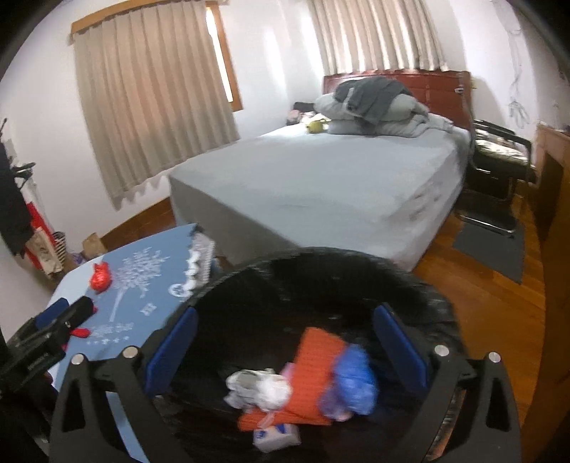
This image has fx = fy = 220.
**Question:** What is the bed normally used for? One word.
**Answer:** Sleeping

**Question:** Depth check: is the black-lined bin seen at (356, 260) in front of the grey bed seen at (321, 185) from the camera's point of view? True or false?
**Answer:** true

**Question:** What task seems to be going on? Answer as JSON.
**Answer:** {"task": "putting trash in a bin"}

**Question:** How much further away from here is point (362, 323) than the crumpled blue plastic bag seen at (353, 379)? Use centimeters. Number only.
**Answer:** 6.4

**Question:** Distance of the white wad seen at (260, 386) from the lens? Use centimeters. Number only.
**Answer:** 23.8

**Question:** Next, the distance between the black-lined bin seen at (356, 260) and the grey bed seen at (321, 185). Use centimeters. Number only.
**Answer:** 41.1

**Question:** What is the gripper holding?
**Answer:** Nothing visible

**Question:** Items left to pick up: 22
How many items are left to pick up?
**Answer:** There are 22 items left to pick up.

